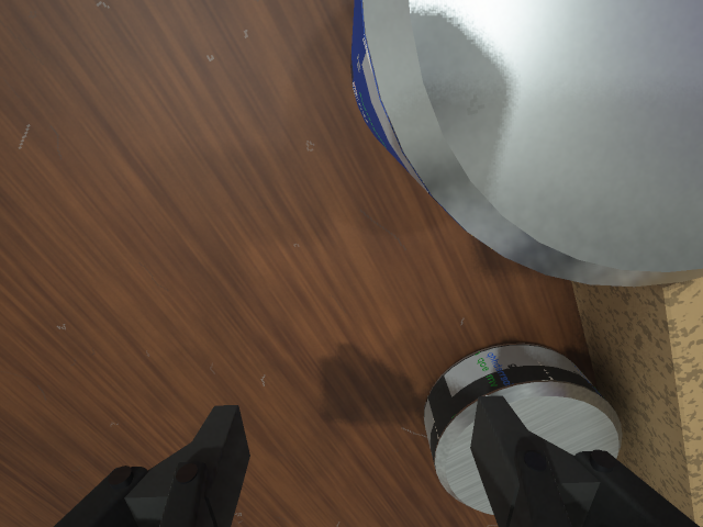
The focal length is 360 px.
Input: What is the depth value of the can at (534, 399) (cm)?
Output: 15.0 cm
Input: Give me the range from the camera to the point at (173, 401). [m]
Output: 0.194 m
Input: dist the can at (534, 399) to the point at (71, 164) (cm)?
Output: 21.0 cm
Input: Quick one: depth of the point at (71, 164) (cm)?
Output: 14.5 cm
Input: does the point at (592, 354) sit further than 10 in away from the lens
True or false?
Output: False
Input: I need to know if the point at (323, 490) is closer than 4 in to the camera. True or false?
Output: False
